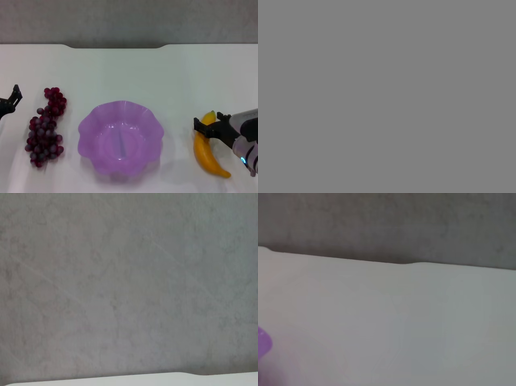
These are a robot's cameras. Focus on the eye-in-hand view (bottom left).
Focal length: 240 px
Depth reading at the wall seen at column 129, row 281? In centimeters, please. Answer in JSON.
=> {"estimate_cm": 55.1}
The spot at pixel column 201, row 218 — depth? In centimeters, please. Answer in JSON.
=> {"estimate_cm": 53.7}
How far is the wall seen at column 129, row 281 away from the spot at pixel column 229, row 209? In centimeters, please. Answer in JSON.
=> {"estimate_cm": 26.8}
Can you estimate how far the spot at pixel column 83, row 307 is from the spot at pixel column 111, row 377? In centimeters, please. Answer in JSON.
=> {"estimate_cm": 17.4}
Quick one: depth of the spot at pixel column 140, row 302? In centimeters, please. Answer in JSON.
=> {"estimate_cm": 55.8}
